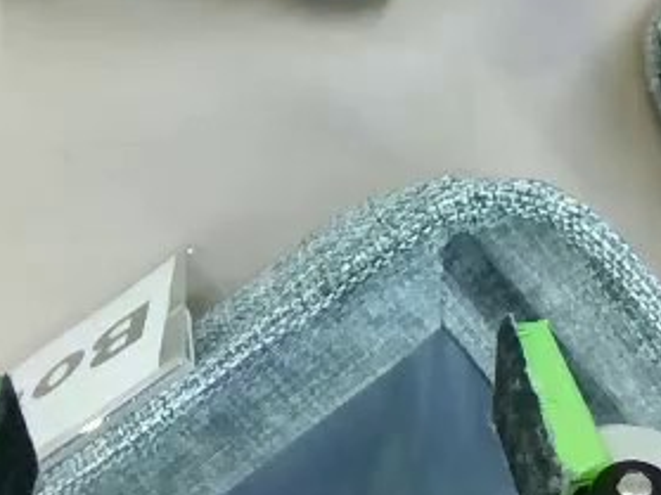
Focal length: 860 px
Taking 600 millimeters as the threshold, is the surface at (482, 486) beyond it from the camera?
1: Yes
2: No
2
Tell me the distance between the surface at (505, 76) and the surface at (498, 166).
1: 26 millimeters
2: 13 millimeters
1
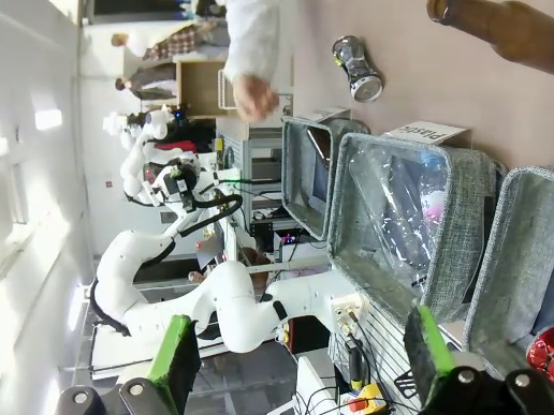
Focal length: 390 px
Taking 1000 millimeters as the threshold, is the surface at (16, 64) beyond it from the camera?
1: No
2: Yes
2
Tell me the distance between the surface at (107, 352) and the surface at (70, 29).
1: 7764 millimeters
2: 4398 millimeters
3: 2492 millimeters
2
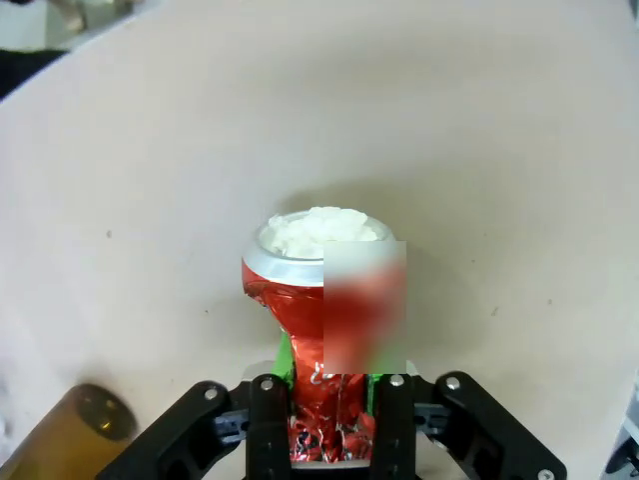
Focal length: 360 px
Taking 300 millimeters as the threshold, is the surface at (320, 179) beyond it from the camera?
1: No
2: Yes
1
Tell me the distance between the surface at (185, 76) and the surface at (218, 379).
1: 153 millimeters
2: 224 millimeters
1
